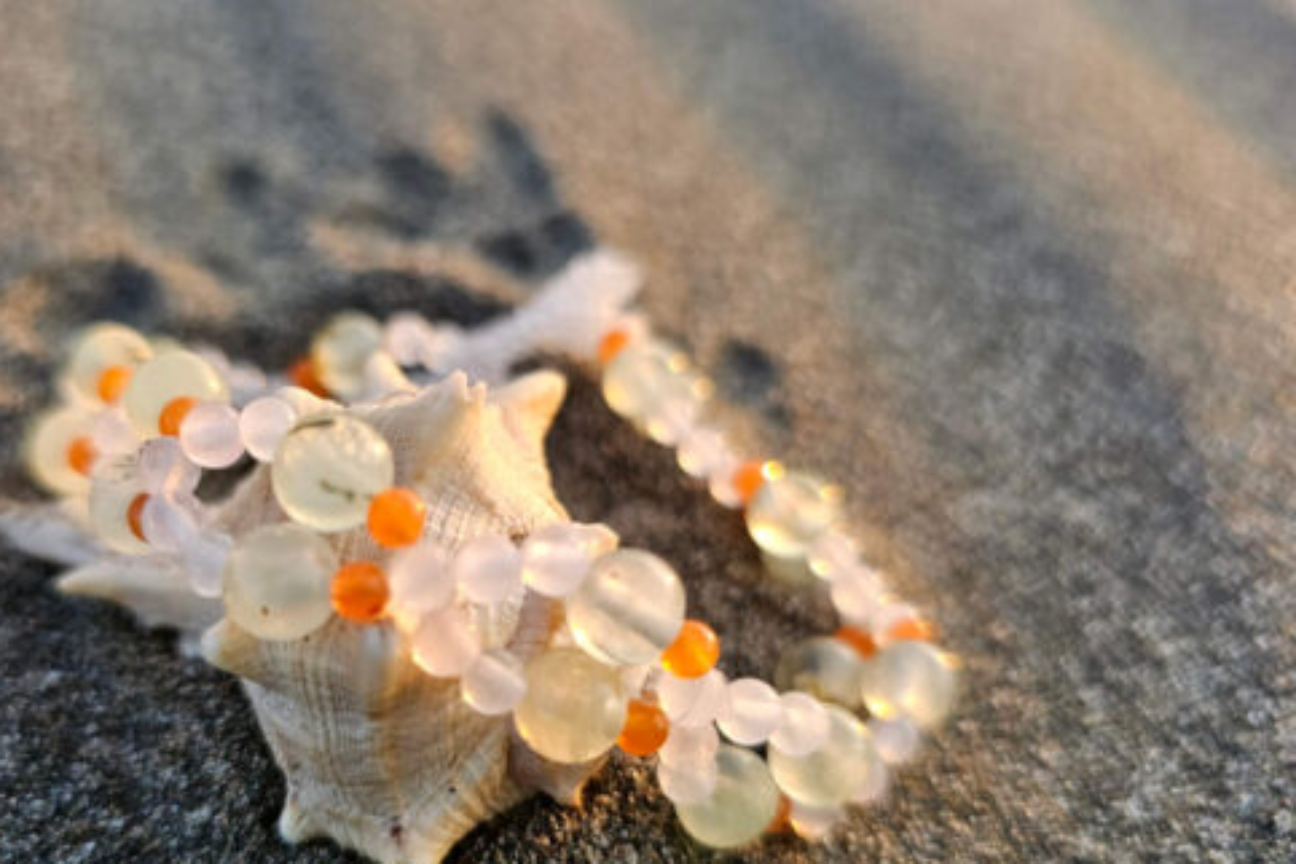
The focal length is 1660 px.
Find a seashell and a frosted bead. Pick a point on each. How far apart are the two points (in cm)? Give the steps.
Seashell: at (368, 682), depth ~ 11.2 cm
Frosted bead: at (331, 470), depth ~ 11.0 cm
Difference across the image ~ 1.4 cm
Depth difference = 11.2 - 11.0 = 0.2 cm
Distance = sqrt(difference across the image**2 + depth difference**2) = sqrt(1.4**2 + 0.2**2) = 1.4 cm
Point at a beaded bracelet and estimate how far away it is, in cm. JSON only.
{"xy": [478, 575], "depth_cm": 11.3}
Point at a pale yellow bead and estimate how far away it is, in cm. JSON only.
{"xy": [570, 707], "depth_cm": 11.3}
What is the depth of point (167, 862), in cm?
11.6
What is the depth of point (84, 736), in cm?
12.3
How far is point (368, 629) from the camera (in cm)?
11.1
